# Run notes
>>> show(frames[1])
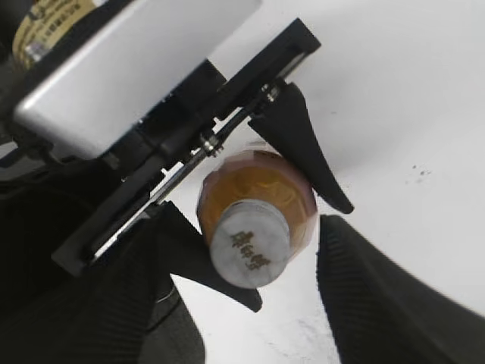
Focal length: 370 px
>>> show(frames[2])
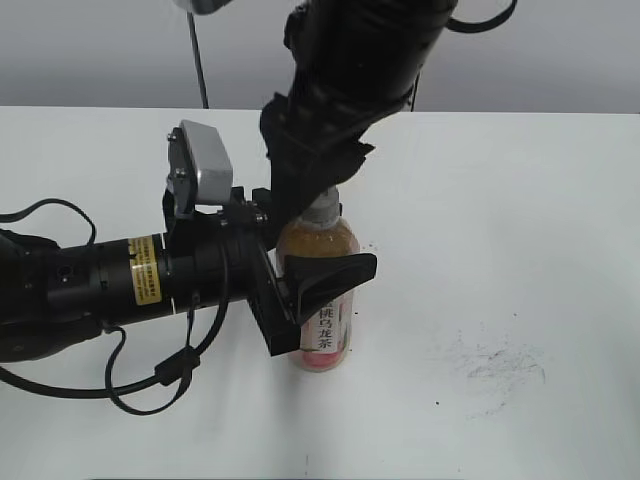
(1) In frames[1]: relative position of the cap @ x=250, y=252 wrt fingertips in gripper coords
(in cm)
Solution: You'd move 0.4 centimeters right, 1.3 centimeters down and 1.4 centimeters forward.
